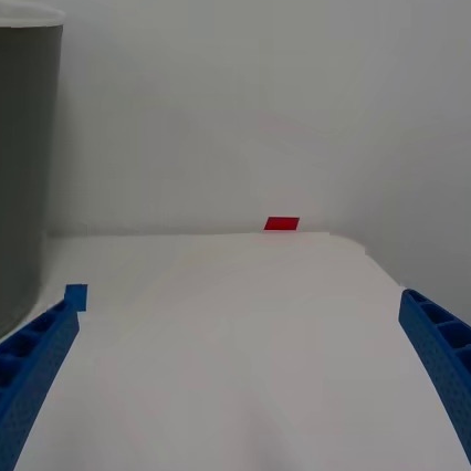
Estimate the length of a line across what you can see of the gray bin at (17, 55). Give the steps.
Physical size: about 25.6 cm
Edge pixels: (19, 1), (19, 321)
Apparent size = 321 - 1 = 320 px
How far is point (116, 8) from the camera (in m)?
0.381
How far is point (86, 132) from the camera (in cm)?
42.5
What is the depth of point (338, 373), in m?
0.347
